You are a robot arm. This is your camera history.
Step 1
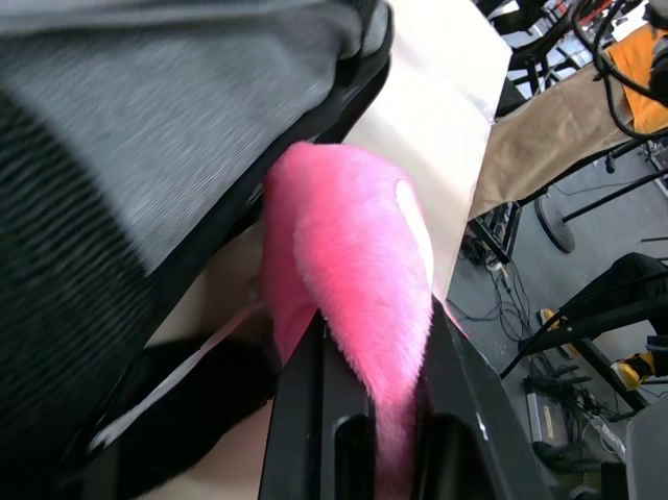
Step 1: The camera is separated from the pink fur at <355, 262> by 2.7 inches.
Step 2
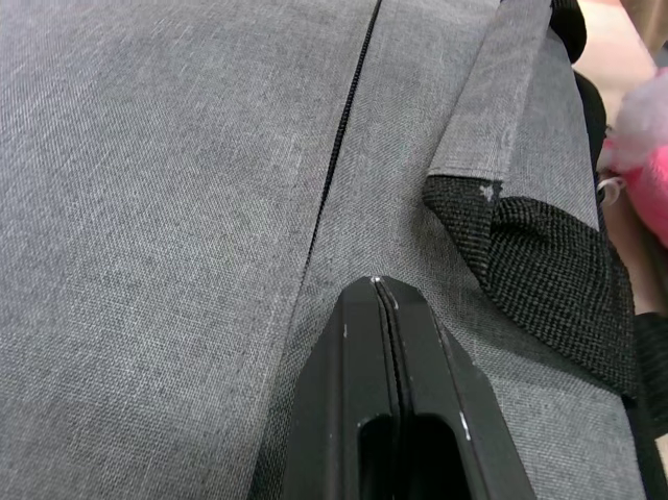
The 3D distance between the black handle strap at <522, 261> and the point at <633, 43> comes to 9.8 inches.
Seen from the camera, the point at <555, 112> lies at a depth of 5.3 inches.
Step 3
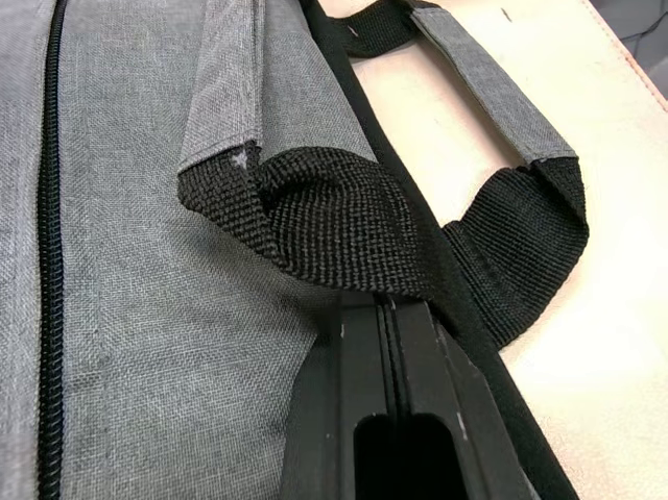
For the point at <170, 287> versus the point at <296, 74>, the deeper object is the point at <296, 74>.
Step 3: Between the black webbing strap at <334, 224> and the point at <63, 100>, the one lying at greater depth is the point at <63, 100>.
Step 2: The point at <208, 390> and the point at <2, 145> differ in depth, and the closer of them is the point at <208, 390>.
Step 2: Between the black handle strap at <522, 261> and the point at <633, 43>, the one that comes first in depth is the black handle strap at <522, 261>.
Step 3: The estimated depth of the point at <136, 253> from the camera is 3.7 inches.
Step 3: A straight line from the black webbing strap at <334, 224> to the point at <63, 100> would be 3.4 inches long.
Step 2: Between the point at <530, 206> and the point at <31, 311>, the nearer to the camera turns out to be the point at <31, 311>.
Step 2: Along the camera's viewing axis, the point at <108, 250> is 3.6 inches out.
